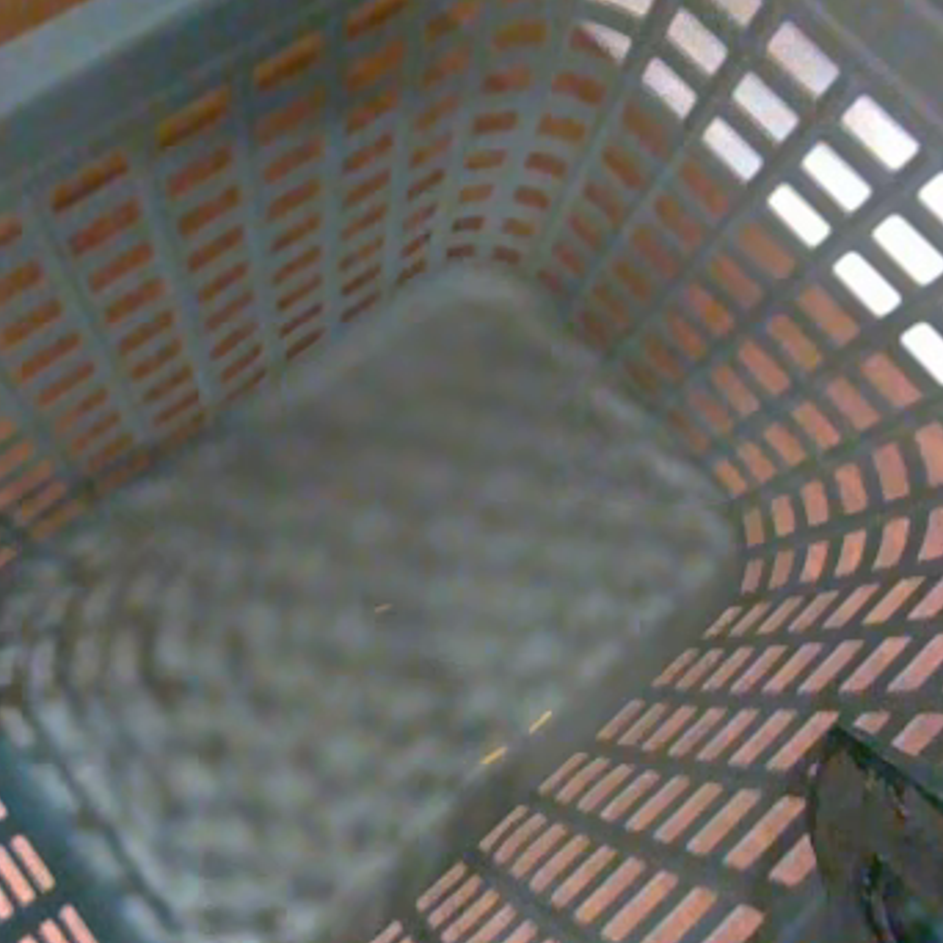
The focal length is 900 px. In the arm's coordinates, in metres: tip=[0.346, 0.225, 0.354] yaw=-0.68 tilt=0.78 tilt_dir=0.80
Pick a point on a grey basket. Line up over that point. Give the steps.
Grey basket: pixel (395, 401)
Spot straight below the gripper: (305, 771)
Offset right in the picture ≈ 0.041 m
Offset up in the picture ≈ 0.185 m
Picture right, in the arm's axes = (cos(yaw), sin(yaw)) = (cos(-0.68), sin(-0.68)) = (0.778, -0.629)
Picture up, in the arm's axes = (-sin(yaw), cos(yaw)) = (0.629, 0.778)
Move = offset right · picture right + offset up · picture up = 0.041 · (0.778, -0.629) + 0.185 · (0.629, 0.778) = (0.148, 0.118) m
New position = tip + move = (0.346, 0.225) + (0.148, 0.118) = (0.494, 0.343) m
Distance to move = √(0.148² + 0.118²) = 0.189 m
Lined up to begin with (within 0.02 m)? 0.189 ≥ 0.02, so no
